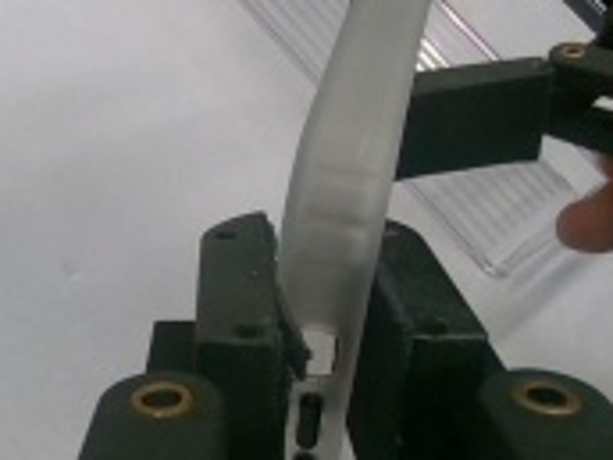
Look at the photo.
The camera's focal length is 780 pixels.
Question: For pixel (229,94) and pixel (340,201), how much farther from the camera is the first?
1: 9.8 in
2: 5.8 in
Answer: 1

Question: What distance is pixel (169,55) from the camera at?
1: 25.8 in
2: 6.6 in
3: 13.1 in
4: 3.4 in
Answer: 3

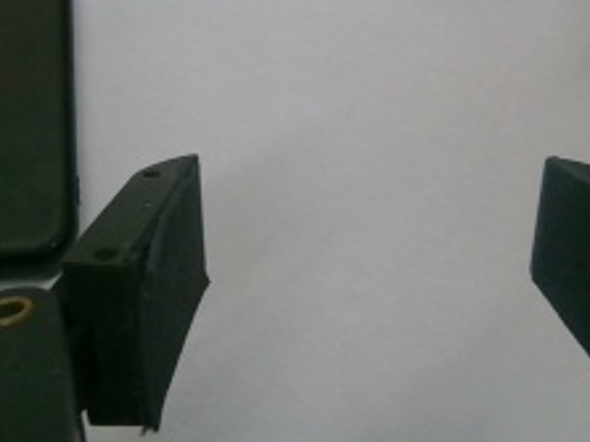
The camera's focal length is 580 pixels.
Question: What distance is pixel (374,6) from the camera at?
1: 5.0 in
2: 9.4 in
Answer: 2

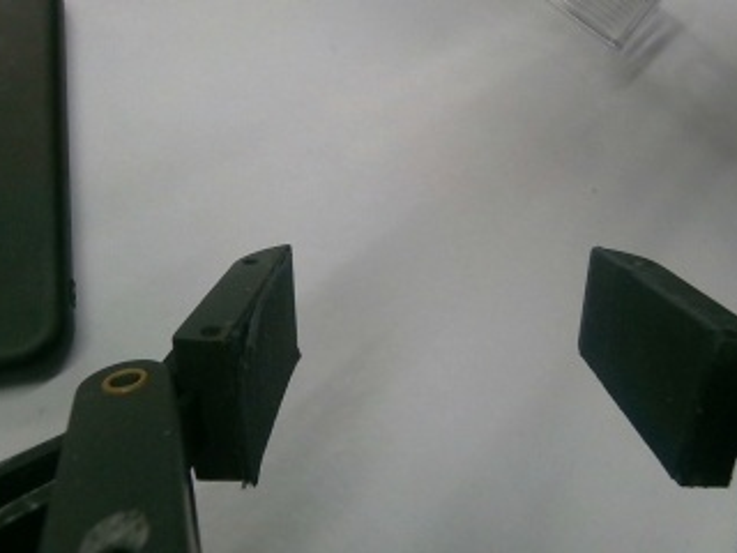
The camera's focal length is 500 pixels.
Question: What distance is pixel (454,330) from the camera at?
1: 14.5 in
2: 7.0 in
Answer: 2

